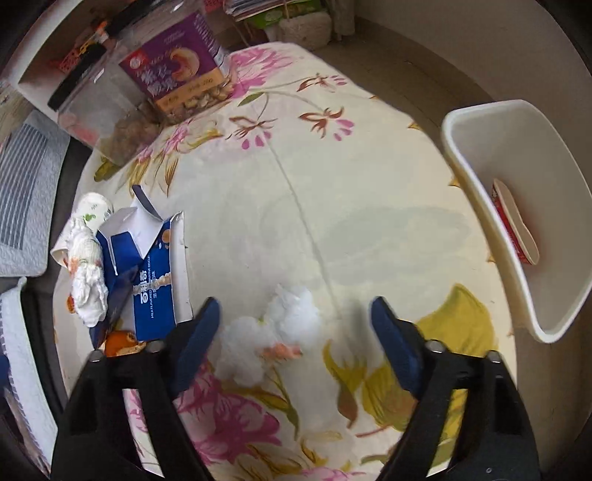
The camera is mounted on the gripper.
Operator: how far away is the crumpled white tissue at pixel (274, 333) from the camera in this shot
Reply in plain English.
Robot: Around 13.8 centimeters.
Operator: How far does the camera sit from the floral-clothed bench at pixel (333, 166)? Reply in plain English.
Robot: I'd estimate 15.8 centimeters.
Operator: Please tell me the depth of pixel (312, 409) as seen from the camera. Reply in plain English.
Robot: Depth: 11.8 centimeters.
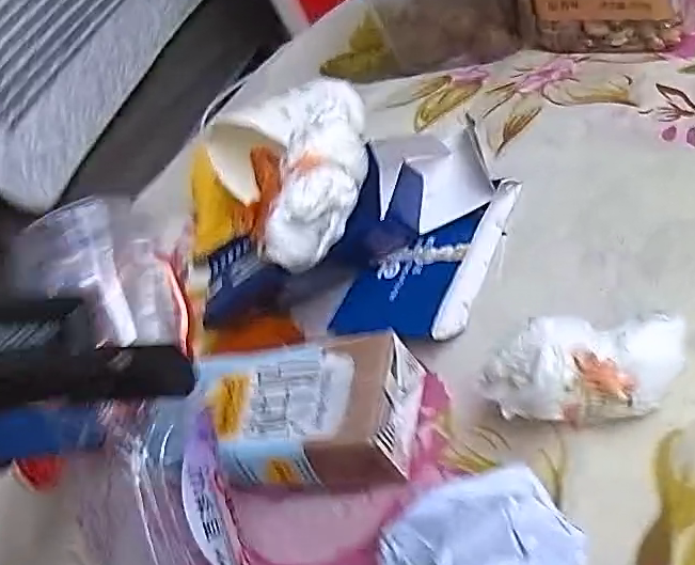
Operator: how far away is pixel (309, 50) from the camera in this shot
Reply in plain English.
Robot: Around 55.7 centimeters.
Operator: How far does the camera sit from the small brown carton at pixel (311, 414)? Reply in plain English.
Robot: I'd estimate 24.2 centimeters.
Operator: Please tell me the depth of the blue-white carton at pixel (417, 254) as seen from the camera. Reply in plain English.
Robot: Depth: 29.8 centimeters.
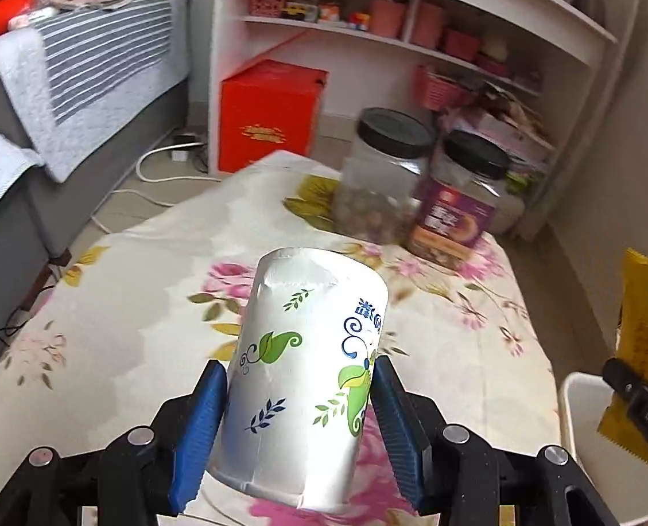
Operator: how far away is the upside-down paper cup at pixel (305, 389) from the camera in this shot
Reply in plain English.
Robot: Around 9.0 centimeters.
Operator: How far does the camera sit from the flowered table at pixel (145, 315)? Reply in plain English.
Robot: I'd estimate 33.4 centimeters.
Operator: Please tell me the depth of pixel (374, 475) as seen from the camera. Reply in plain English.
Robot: Depth: 26.4 centimeters.
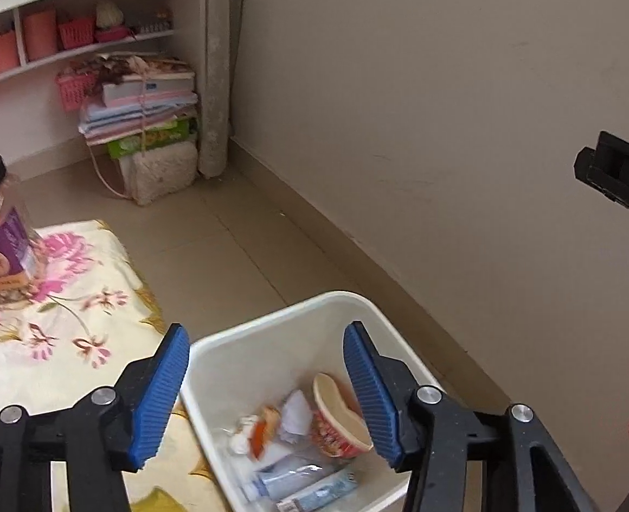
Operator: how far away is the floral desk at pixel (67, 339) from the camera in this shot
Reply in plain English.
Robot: Around 27.4 centimeters.
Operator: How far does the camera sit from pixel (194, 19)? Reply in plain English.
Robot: I'd estimate 66.5 centimeters.
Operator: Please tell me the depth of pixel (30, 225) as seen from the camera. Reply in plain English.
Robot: Depth: 30.0 centimeters.
